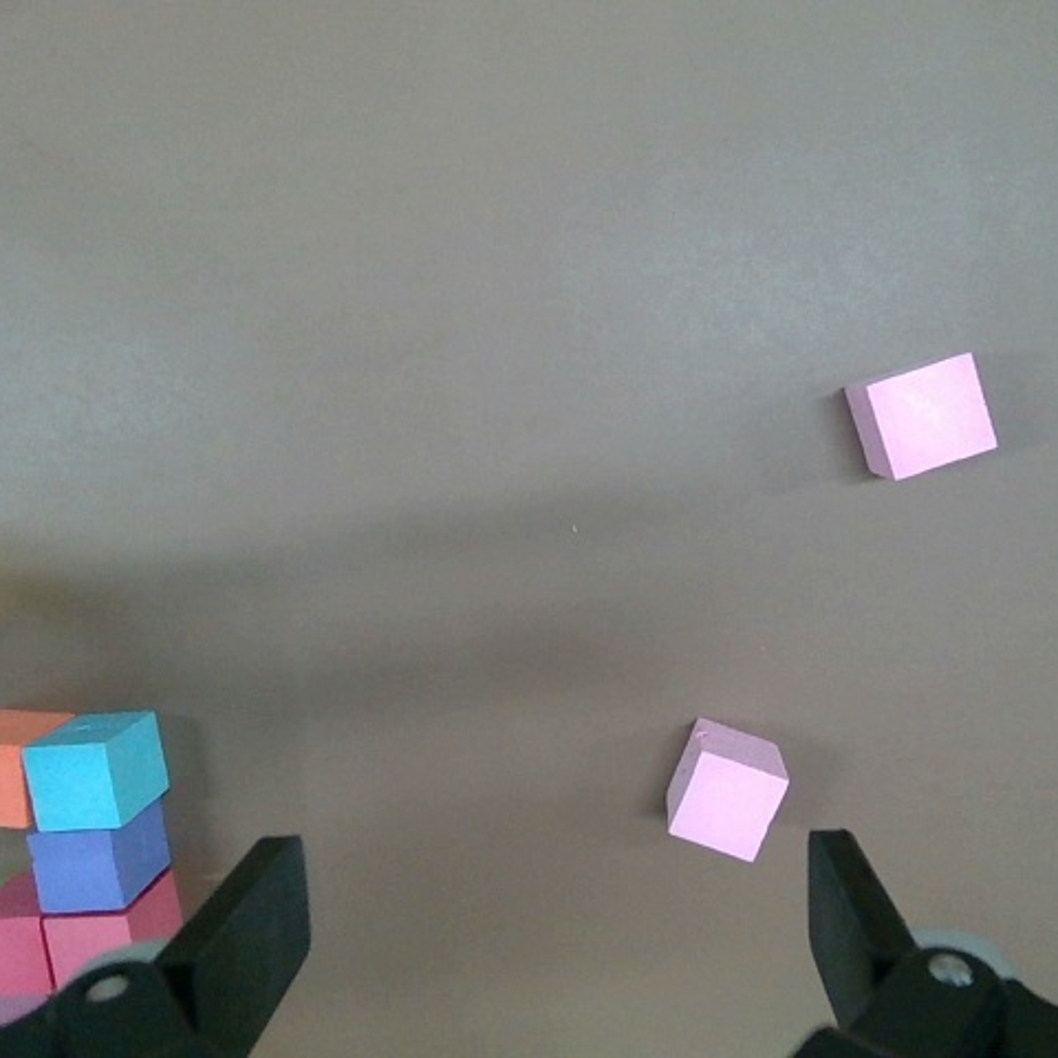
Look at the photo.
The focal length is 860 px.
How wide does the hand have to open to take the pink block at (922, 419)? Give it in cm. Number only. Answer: 7.2
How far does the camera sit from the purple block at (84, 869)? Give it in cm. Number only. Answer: 57.2
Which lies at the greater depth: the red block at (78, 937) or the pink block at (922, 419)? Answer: red block
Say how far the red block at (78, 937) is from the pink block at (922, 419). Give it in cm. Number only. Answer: 65.4
